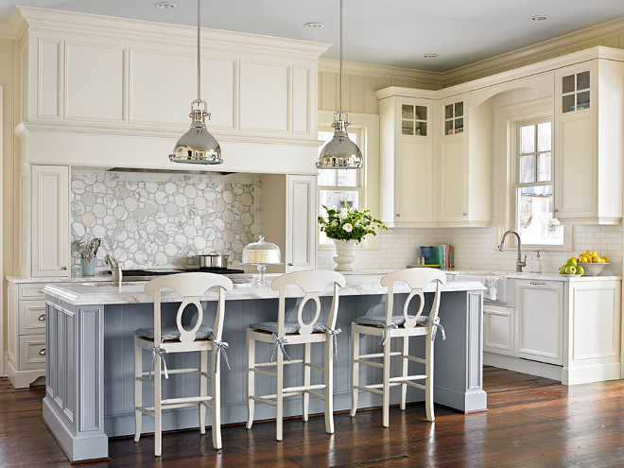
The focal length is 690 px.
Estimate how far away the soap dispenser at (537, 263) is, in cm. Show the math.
Edges: (539, 250), (537, 273)
Real size ≈ 21.3 cm
Apparent size = sqrt((539 - 537)^2 + (273 - 250)^2) = 23 px
Distance = focal length * real size / apparent size = 690 * 21.3 / 23 = 639.0 cm
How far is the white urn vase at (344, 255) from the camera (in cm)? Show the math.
Edges: (344, 239), (344, 271)
Real size ≈ 32.8 cm
Apparent size = 271 - 239 = 32 px
Distance = focal length * real size / apparent size = 690 * 32.8 / 32 = 707.2 cm
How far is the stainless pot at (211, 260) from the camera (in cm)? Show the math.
Edges: (198, 260), (228, 260)
Real size ≈ 28.6 cm
Apparent size = 228 - 198 = 30 px
Distance = focal length * real size / apparent size = 690 * 28.6 / 30 = 657.8 cm
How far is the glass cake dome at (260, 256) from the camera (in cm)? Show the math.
Edges: (264, 237), (241, 263)
Real size ≈ 23.1 cm
Apparent size = sqrt((264 - 241)^2 + (263 - 237)^2) = 35 px
Distance = focal length * real size / apparent size = 690 * 23.1 / 35 = 455.4 cm
